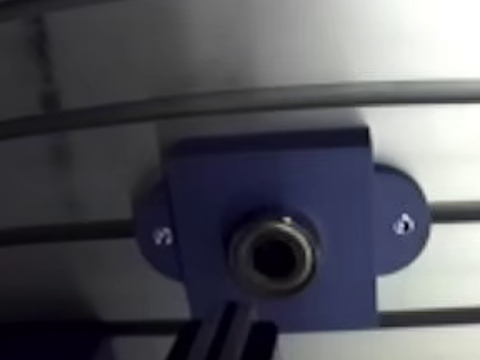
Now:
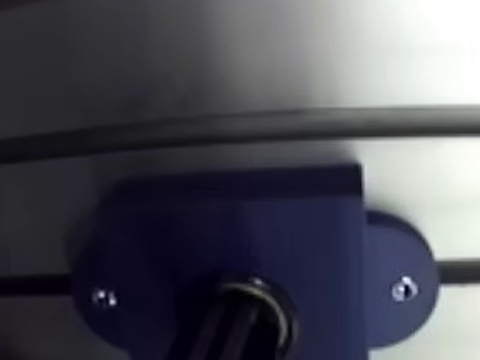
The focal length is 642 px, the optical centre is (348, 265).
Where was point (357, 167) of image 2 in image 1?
[365, 129]
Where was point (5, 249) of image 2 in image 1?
[77, 199]
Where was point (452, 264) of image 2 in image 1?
[441, 205]
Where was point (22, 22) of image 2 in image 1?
[101, 15]
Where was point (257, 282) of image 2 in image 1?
[288, 221]
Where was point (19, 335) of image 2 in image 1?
[82, 275]
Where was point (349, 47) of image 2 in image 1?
[359, 36]
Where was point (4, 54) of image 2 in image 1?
[85, 39]
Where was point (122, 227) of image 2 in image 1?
[185, 172]
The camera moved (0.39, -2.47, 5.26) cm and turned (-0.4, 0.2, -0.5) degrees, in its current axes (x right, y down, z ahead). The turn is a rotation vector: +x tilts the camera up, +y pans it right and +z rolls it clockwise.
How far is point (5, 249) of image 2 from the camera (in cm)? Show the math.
Match in image 1: (77, 199)
Lens distortion: too large to triangulate
Depth ≈ 19.9 cm
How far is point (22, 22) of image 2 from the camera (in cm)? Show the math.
Match in image 1: (101, 15)
Lens distortion: too large to triangulate
Depth ≈ 16.3 cm
